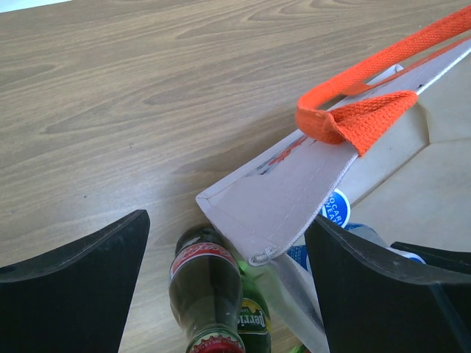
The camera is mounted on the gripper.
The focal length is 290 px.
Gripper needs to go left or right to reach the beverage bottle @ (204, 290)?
left
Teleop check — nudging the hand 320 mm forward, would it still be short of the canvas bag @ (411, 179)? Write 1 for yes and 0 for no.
0
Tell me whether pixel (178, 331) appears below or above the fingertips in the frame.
below
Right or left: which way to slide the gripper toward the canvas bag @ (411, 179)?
right
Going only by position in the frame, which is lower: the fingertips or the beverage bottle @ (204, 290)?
the beverage bottle @ (204, 290)
